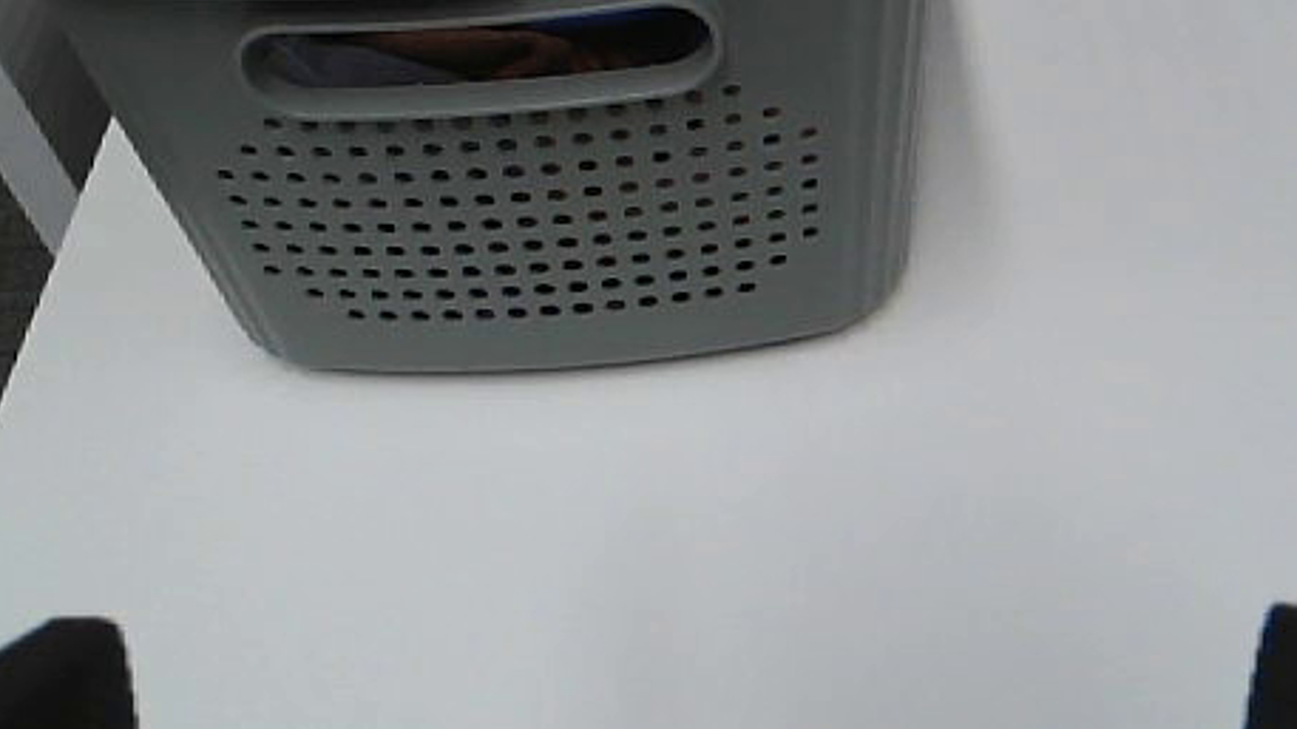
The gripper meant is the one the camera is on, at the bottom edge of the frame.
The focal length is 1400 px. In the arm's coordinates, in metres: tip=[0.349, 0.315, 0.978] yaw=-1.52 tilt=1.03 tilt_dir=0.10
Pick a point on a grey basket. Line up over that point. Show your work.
Grey basket: pixel (529, 236)
Going straight down, the gripper lands: below the image
Error right in the image ≈ -0.058 m
Error up in the image ≈ 0.228 m
Image right, in the arm's axes = (cos(yaw), sin(yaw)) = (cos(-1.52), sin(-1.52)) = (0.051, -0.999)
Image up, in the arm's axes = (-sin(yaw), cos(yaw)) = (0.999, 0.051)
Move = error right × image right + error up × image up = -0.058 × (0.051, -0.999) + 0.228 × (0.999, 0.051) = (0.225, 0.070) m
Target = tip + move = (0.349, 0.315) + (0.225, 0.070) = (0.574, 0.385) m
Length of the move = √(0.225² + 0.070²) = 0.236 m
Lined up before moving (within 0.02 m)? 0.236 ≥ 0.02, so no
